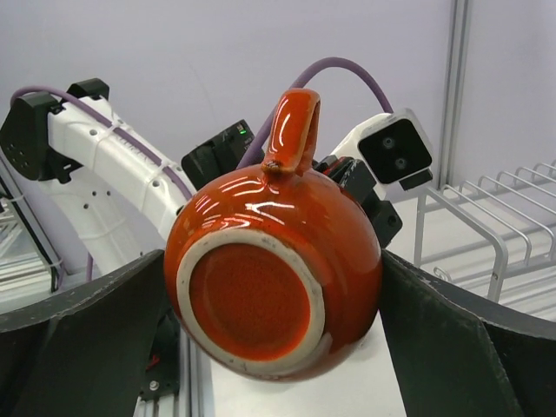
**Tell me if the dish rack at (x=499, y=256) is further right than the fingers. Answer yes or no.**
Yes.

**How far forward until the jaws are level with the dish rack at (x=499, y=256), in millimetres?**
104 millimetres.

